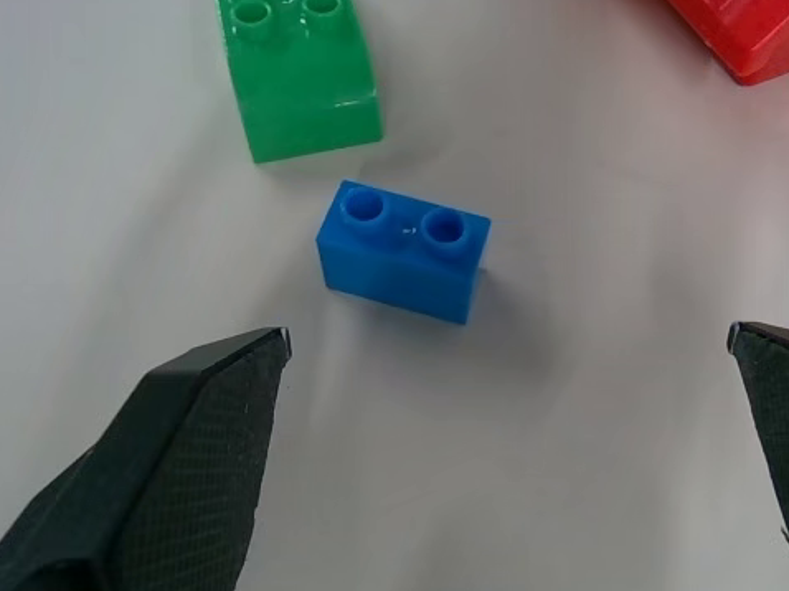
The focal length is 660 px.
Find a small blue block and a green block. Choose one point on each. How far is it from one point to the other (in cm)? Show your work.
Small blue block: pixel (398, 251), depth ≈ 13.3 cm
Green block: pixel (299, 61), depth ≈ 15.7 cm
Difference in the image plane ≈ 5.4 cm
Depth difference = 15.7 - 13.3 = 2.4 cm
Total distance = √(difference in the image plane² + depth difference²) = √(5.4² + 2.4²) = 5.9 cm
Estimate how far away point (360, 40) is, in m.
0.162
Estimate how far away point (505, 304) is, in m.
0.149
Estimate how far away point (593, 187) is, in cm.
16.7
